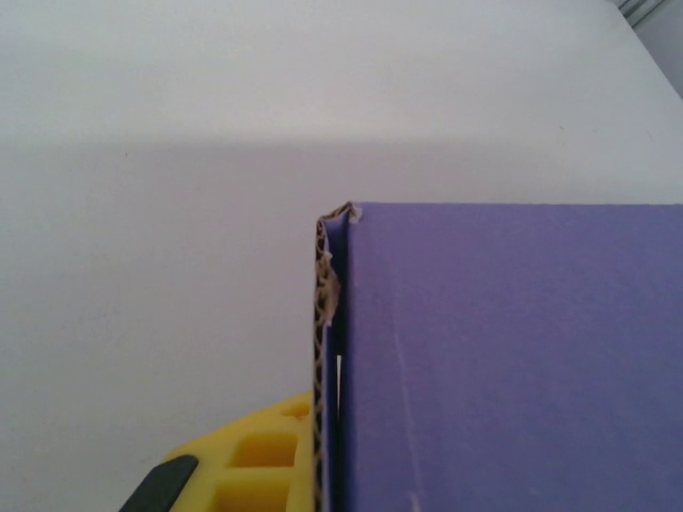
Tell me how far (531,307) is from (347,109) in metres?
0.195

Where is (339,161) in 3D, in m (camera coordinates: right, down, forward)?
(0.001, -0.050, 0.220)

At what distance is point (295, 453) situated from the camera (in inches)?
2.79

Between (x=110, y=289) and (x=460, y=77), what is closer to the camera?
(x=110, y=289)

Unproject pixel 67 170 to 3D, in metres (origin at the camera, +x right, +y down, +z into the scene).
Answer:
(-0.102, -0.033, 0.157)

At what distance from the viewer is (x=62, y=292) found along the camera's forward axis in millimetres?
140

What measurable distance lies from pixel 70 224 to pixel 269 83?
0.124 meters

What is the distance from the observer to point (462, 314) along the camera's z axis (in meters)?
0.069

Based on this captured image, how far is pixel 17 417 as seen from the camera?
0.121 metres

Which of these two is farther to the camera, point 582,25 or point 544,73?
point 582,25

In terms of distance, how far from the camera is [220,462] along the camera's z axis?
0.206 feet

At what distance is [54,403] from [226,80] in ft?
0.526

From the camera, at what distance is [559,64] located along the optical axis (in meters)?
0.403

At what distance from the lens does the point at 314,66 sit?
24.3cm

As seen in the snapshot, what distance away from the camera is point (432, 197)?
0.241 metres

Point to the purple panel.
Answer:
(512, 363)

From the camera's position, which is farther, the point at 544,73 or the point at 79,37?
the point at 544,73

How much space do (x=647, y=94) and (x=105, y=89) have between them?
55.8cm
